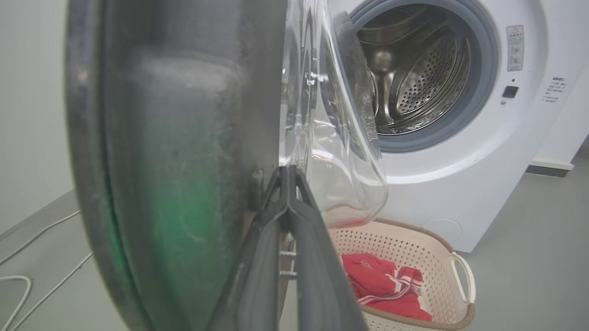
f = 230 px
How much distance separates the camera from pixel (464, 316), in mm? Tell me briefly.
From the lens, pixel (464, 316) is about 384 mm away.

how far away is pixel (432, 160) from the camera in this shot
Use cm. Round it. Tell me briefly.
Relative to the camera, pixel (432, 160) sits at a depth of 54 cm.

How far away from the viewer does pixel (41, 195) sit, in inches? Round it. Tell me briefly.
The z-distance from the camera to pixel (41, 195) is 30 in.

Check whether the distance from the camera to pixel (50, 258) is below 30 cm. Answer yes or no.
No

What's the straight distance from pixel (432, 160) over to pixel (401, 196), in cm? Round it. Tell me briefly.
The Euclidean distance from pixel (432, 160) to pixel (401, 196) measures 12 cm.

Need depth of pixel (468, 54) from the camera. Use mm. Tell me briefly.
The estimated depth of pixel (468, 54) from the camera is 442 mm.

